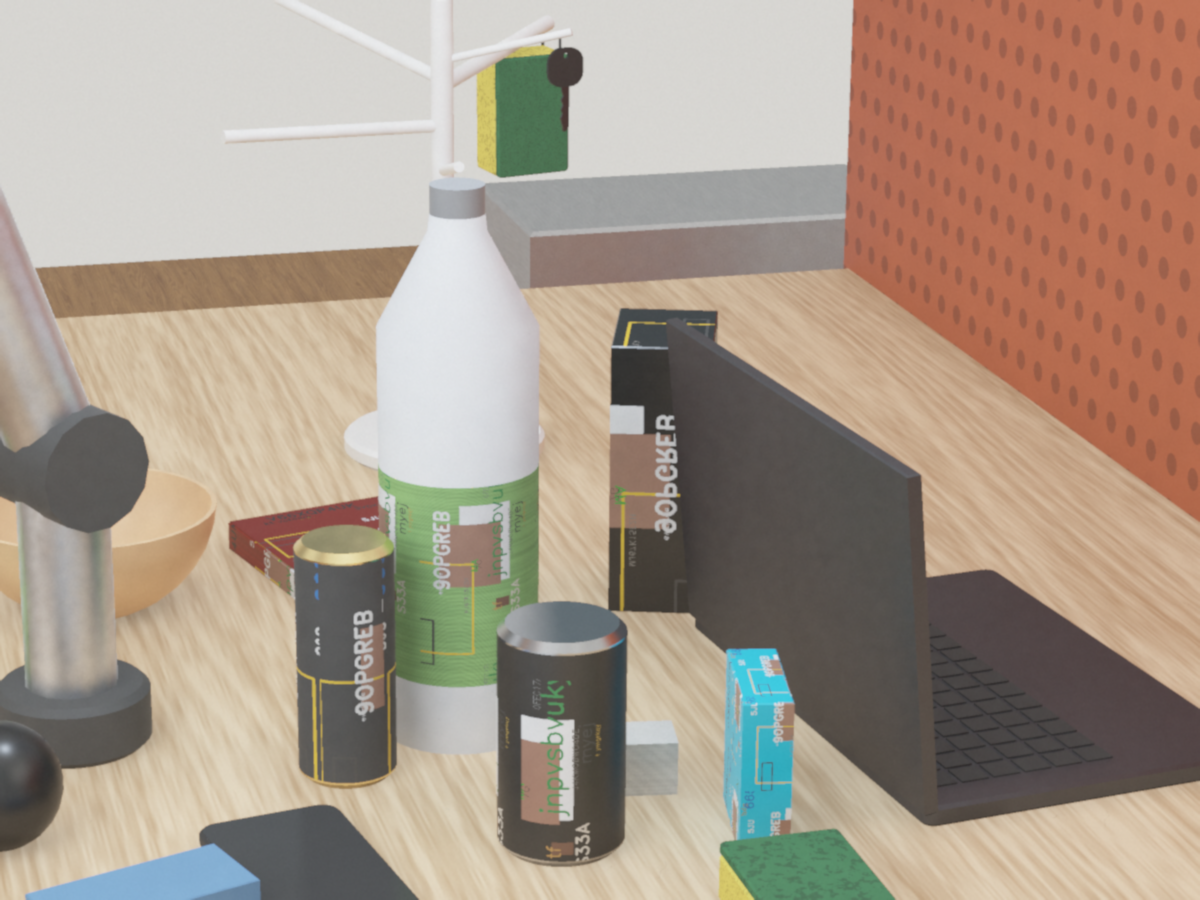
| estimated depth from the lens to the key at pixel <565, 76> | 2.06 m |
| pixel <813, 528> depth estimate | 1.62 m |
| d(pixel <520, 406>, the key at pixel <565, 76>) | 0.52 m |
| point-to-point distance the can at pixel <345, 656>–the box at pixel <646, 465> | 0.31 m |
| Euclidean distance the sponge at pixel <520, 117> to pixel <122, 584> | 0.55 m |
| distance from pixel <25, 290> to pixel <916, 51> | 1.10 m |
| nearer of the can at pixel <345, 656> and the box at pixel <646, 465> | The can |
